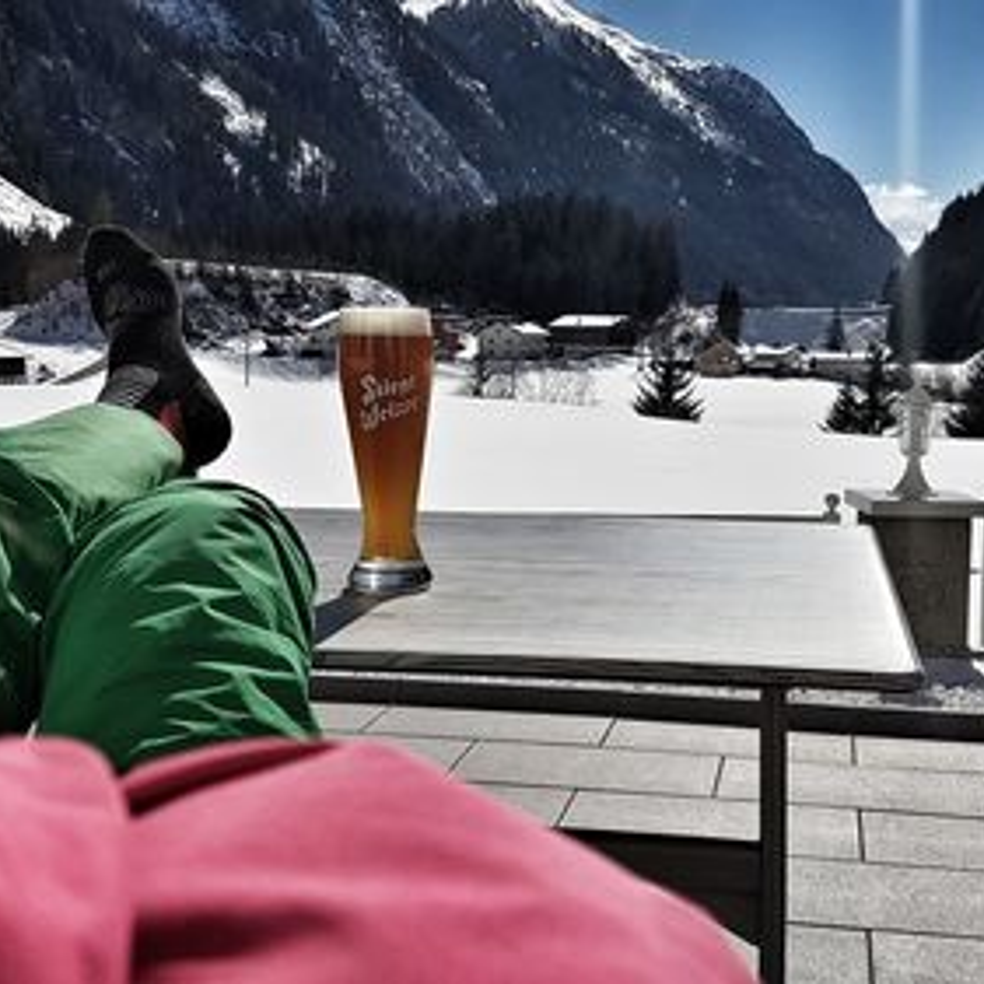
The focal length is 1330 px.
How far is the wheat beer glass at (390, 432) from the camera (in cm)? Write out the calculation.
Edges: (385, 306), (385, 594)
Actual span ≈ 32.7 cm
Apparent span = 594 - 306 = 288 px
Depth = focal length * actual span / apparent span = 1330 * 32.7 / 288 = 151.0 cm
